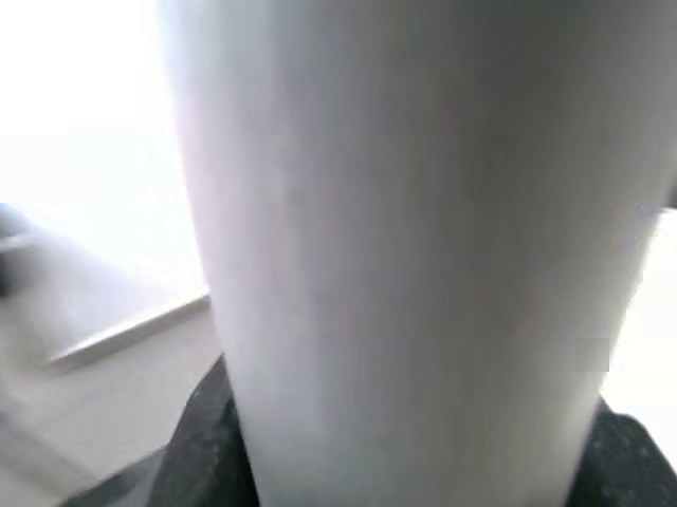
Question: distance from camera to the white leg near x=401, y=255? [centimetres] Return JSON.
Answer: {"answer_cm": 4.8}

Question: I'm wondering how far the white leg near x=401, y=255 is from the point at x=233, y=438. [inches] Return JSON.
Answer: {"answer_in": 1.5}

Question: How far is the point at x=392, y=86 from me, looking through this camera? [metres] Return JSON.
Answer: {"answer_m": 0.041}

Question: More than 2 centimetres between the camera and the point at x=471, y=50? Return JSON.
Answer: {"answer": true}

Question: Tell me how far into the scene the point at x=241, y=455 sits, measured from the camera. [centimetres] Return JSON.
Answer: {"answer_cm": 6.3}

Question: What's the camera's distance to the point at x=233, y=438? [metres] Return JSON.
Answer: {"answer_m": 0.062}

